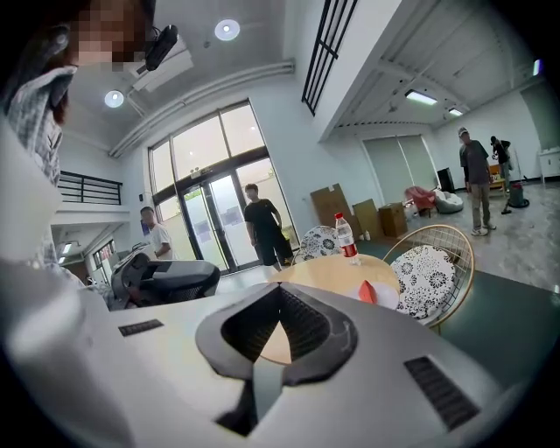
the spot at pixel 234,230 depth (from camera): 2.94 meters
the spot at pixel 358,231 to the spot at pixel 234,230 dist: 2.73 meters
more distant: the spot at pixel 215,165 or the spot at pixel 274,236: the spot at pixel 215,165
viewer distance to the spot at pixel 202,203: 2.88 meters
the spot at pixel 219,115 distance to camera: 2.74 meters
